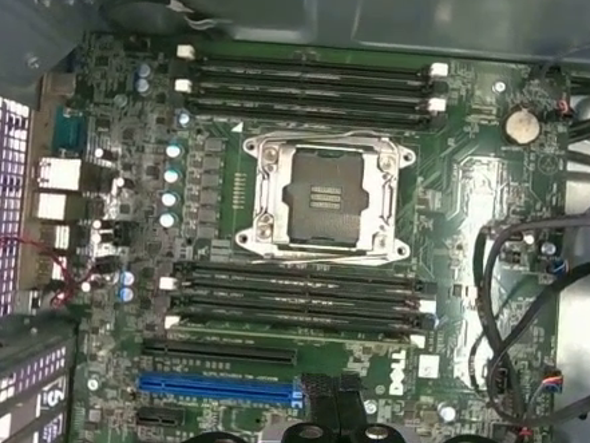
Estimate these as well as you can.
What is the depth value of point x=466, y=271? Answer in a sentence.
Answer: The depth of point x=466, y=271 is 31.4 centimetres.
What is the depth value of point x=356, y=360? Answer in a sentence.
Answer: The depth of point x=356, y=360 is 31.7 centimetres.
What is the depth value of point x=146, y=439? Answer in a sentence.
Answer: The depth of point x=146, y=439 is 32.2 centimetres.
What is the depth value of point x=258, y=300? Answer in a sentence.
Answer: The depth of point x=258, y=300 is 31.8 centimetres.
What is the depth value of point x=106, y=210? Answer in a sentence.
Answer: The depth of point x=106, y=210 is 32.3 centimetres.
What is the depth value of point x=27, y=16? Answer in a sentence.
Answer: The depth of point x=27, y=16 is 23.1 centimetres.
